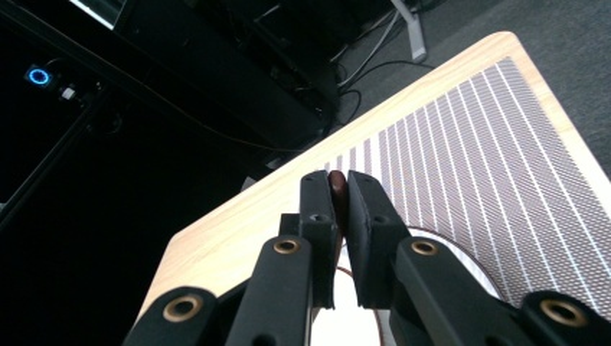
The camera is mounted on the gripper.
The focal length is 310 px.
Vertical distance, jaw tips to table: 6.3 inches
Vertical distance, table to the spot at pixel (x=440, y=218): 0.0 inches
